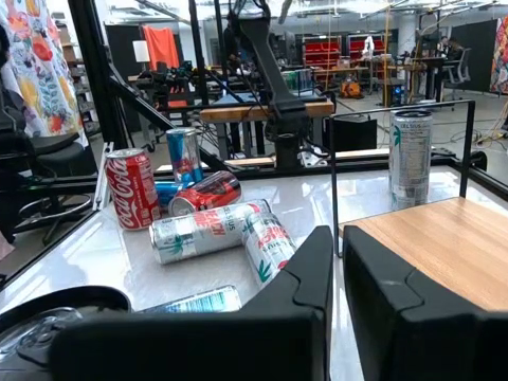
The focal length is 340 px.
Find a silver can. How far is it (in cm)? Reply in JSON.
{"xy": [413, 122], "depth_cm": 48.5}
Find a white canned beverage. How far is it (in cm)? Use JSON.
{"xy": [194, 234], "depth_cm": 41.9}
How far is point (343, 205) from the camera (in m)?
0.583
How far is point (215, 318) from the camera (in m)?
0.035
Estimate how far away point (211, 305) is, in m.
0.286
